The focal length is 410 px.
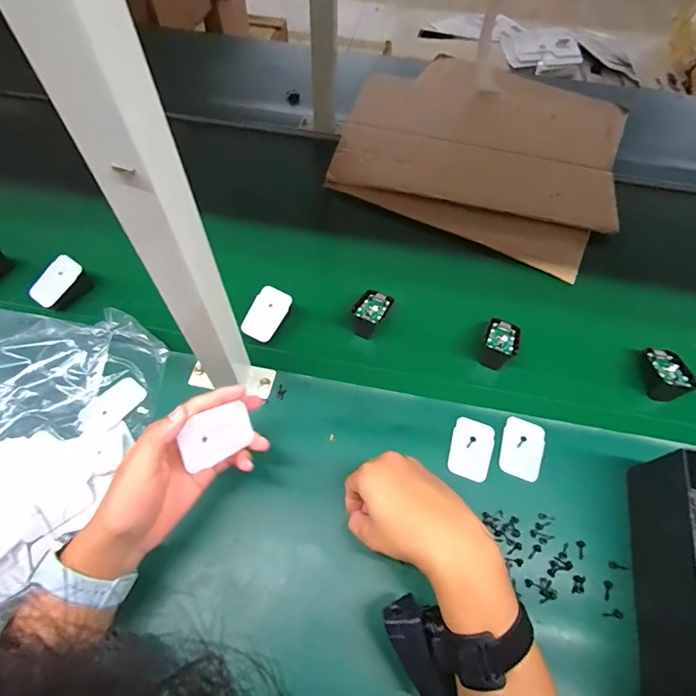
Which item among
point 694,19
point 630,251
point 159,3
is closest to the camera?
point 630,251

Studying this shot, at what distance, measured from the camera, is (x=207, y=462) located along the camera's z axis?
346 millimetres

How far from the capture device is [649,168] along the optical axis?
903 mm

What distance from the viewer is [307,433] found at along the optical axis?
18.57 inches

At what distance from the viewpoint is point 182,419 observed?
327 millimetres

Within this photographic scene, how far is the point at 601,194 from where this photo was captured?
65.8 cm

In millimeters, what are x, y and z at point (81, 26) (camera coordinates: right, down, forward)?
(-114, -137, 176)

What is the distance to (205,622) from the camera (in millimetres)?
379

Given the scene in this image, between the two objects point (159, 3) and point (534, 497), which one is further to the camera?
point (159, 3)

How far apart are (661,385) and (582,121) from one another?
0.53m

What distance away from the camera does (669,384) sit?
0.49 meters

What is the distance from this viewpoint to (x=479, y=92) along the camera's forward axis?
2.697 feet

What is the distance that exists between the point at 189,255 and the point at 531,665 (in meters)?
0.40

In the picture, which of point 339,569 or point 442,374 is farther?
point 442,374

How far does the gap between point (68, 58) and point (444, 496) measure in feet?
1.17

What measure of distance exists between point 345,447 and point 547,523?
0.22 metres

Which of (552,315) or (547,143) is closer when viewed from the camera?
(552,315)

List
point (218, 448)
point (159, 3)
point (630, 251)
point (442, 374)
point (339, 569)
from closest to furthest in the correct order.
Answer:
1. point (218, 448)
2. point (339, 569)
3. point (442, 374)
4. point (630, 251)
5. point (159, 3)

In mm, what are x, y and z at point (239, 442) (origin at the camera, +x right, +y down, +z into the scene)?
(-98, 85, 371)

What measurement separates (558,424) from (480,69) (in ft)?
2.44

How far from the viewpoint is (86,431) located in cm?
46.0

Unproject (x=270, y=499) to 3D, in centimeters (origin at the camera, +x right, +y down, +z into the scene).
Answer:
(-8.2, 16.0, 43.4)

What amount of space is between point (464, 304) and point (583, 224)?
0.825ft
